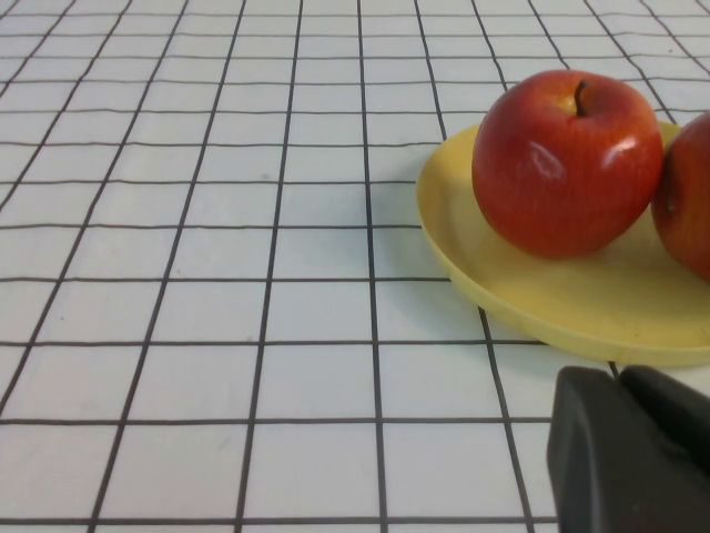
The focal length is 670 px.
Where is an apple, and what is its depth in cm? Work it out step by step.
Position in the image: (568, 163)
Endpoints: (547, 258), (584, 73)
Size in pixels = √((584 - 547)² + (258 - 73)²) = 189 px
True size ≈ 8.1 cm
Distance = focal length × true size / size in pixels = 670 × 8.1 / 189 = 28.7 cm
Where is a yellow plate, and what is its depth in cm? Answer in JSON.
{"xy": [622, 304], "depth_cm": 29.4}
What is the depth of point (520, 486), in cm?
23.2
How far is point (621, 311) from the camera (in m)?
0.291
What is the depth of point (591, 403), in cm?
9.6
